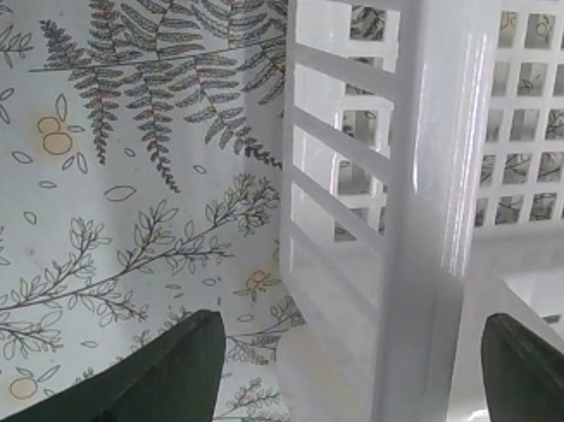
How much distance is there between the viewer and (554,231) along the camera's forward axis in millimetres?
311

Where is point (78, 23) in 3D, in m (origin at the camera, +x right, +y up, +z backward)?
(-0.065, 0.060, -0.227)

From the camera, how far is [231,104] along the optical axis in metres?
0.25

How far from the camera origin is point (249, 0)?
243 mm

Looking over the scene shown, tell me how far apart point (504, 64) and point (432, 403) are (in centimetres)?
18.5

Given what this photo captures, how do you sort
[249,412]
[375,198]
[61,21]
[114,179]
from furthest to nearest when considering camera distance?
[249,412] > [375,198] > [114,179] > [61,21]

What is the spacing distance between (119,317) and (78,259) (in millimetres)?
29

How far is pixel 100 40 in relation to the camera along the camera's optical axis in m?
0.23

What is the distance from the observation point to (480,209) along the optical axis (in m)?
0.29

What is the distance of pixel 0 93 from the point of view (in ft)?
0.74

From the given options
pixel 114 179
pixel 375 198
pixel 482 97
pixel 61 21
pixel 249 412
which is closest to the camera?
pixel 482 97

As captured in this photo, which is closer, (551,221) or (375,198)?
(375,198)

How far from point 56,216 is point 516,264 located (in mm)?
186

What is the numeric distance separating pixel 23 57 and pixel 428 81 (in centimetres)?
15.9

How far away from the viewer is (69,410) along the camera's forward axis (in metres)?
0.09

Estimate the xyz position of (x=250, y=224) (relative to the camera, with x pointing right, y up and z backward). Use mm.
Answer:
(-12, -6, -270)

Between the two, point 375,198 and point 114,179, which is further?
point 375,198

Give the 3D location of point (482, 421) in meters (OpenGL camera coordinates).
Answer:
(0.062, -0.065, -0.200)

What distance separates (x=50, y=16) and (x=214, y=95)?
5.8 cm

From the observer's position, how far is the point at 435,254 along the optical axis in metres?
0.12

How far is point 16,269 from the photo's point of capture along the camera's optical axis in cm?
24.4

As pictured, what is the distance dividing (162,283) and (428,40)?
0.18 metres

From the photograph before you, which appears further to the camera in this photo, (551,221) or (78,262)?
(551,221)
